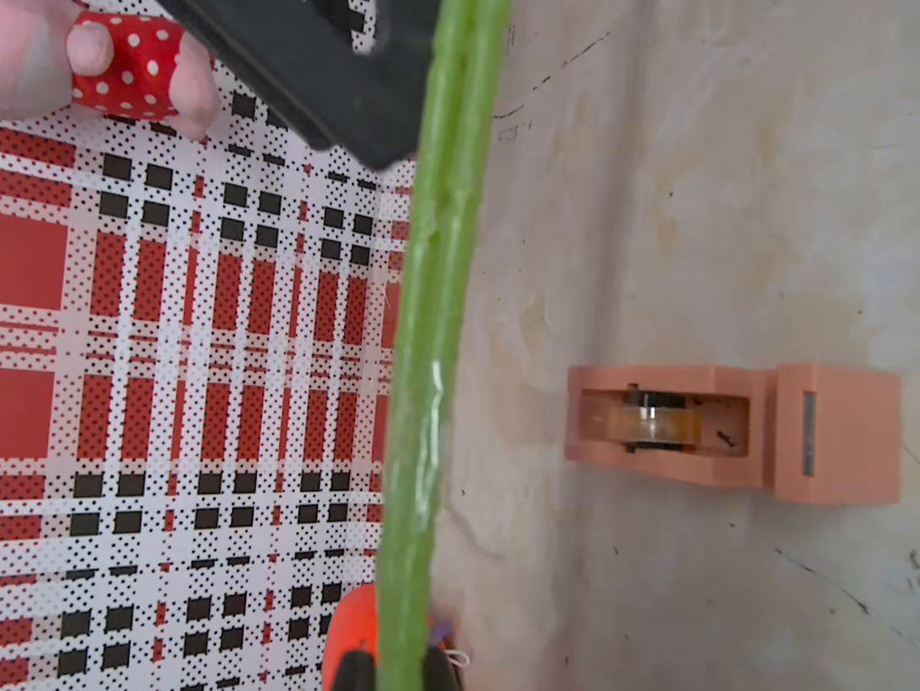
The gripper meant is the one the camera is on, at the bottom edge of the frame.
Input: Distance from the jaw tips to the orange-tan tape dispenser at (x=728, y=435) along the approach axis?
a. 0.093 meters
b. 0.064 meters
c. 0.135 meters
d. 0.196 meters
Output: c.
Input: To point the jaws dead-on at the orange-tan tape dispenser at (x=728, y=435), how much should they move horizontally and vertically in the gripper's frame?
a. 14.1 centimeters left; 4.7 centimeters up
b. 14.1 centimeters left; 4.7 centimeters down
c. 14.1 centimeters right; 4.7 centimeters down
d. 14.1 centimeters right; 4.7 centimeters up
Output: c.
